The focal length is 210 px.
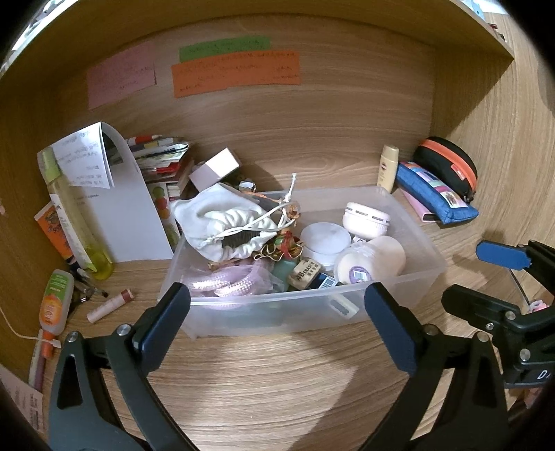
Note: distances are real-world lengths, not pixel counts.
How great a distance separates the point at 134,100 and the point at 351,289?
40.8 centimetres

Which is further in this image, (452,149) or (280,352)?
(452,149)

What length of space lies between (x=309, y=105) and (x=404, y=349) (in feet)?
1.192

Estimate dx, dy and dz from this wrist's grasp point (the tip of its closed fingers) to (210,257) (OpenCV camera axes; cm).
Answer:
(-6.1, -0.5, 5.5)

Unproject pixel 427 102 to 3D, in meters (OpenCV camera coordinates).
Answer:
(0.332, -0.273, 0.328)

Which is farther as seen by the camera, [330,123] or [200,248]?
[330,123]

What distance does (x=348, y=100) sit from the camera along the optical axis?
0.323m

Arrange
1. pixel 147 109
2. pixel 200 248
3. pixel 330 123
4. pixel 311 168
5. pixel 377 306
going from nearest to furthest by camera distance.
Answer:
pixel 377 306
pixel 200 248
pixel 147 109
pixel 330 123
pixel 311 168

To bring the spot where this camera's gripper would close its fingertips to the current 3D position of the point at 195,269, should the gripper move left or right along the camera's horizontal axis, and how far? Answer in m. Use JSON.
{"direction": "left", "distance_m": 0.076}

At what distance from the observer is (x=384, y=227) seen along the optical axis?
0.234 meters

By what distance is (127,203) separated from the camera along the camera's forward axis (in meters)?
0.227

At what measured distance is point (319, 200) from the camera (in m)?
0.282

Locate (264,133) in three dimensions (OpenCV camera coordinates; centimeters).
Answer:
(-2.3, -15.8, 34.0)

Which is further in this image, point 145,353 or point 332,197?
point 332,197

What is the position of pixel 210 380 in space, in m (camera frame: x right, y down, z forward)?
(-0.063, 0.144, 0.154)

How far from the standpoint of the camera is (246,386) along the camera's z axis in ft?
0.492

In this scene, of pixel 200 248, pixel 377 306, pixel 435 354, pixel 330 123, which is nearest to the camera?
pixel 435 354

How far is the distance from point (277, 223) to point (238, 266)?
0.211 feet

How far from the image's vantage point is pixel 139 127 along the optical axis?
28.2 centimetres

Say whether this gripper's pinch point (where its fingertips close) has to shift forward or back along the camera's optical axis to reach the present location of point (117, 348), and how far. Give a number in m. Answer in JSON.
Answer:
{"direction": "back", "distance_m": 0.080}

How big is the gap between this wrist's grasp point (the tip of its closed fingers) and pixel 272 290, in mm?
50

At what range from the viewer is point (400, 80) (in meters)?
0.301

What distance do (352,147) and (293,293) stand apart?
0.333m

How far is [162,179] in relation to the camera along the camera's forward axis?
0.243 metres

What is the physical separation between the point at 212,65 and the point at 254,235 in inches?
10.93

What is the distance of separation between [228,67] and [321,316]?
1.184 ft

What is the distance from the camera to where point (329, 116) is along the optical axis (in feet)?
1.108
